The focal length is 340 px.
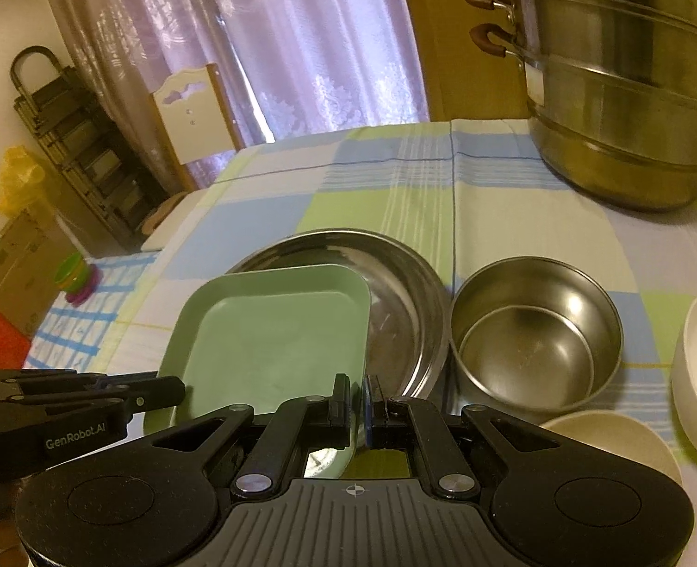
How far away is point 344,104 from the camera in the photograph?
1.369 meters

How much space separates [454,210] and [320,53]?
124.9cm

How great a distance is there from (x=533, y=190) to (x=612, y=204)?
0.313 feet

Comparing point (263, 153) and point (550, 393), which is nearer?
point (550, 393)

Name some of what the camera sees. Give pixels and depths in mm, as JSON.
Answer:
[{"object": "pale green square plate", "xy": [272, 331], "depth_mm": 196}, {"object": "cream bowl", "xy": [609, 437], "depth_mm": 139}, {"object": "steel bowl", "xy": [535, 331], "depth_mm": 230}, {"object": "wide steel plate", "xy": [401, 295], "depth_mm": 267}]

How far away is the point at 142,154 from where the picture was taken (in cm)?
179.0

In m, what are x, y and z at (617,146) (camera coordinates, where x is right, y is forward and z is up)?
(0.252, 0.235, 0.133)

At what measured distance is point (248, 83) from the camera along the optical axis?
4.409ft

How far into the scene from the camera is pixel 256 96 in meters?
1.398

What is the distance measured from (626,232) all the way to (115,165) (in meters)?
2.395

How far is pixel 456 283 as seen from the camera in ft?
0.927

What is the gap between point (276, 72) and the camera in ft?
4.264

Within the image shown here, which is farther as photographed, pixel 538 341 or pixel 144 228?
pixel 144 228

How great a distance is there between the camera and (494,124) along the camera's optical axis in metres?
0.468

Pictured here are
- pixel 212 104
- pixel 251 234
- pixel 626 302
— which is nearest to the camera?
pixel 626 302

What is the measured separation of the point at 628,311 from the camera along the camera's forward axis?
0.213 metres

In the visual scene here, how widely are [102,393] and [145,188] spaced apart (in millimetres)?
2287

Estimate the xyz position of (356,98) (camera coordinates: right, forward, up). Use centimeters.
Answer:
(3.1, 134.9, 79.6)
